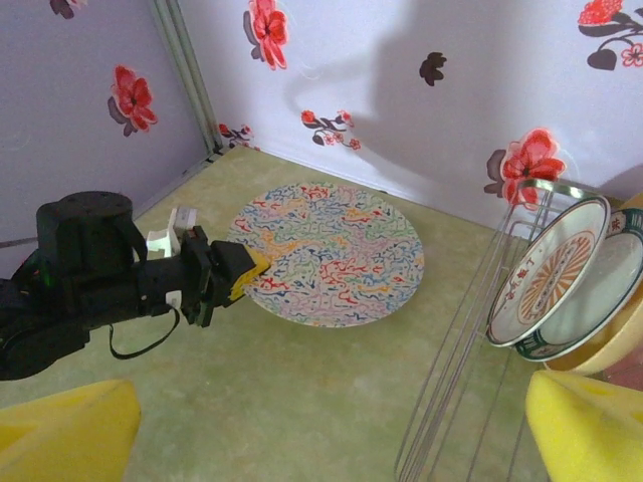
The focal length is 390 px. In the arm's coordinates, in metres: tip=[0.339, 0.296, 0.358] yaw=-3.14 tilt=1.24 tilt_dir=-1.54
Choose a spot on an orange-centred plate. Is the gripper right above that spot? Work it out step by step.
Orange-centred plate: at (552, 274)
Where the gripper would land: below the picture
Gap right in the picture ~ 0.210 m
Gap up in the picture ~ 0.222 m
Picture right, in the arm's axes = (cos(yaw), sin(yaw)) = (cos(-3.14), sin(-3.14)) = (-1.000, -0.002)
Picture up, in the arm's axes = (-sin(yaw), cos(yaw)) = (0.002, -1.000)
Move = gap right * picture right + gap up * picture up = 0.210 * (-1.000, -0.002) + 0.222 * (0.002, -1.000) = (-0.210, -0.222) m
Goal = tip + move = (0.339, 0.296) + (-0.210, -0.222) = (0.129, 0.074) m
Length of the move = sqrt((-0.210)**2 + (-0.222)**2) = 0.306 m
Lined up (within 0.02 m)? 0.306 >= 0.02, so no
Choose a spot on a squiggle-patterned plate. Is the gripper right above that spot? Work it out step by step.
Squiggle-patterned plate: at (337, 252)
Where the gripper would land: below the picture
Gap right in the picture ~ -0.013 m
Gap up in the picture ~ 0.314 m
Picture right, in the arm's axes = (cos(yaw), sin(yaw)) = (cos(-3.14), sin(-3.14)) = (-1.000, -0.002)
Picture up, in the arm's axes = (-sin(yaw), cos(yaw)) = (0.002, -1.000)
Move = gap right * picture right + gap up * picture up = -0.013 * (-1.000, -0.002) + 0.314 * (0.002, -1.000) = (0.014, -0.314) m
Goal = tip + move = (0.339, 0.296) + (0.014, -0.314) = (0.353, -0.018) m
Length of the move = sqrt(0.014**2 + (-0.314)**2) = 0.314 m
Lined up (within 0.02 m)? 0.314 >= 0.02, so no
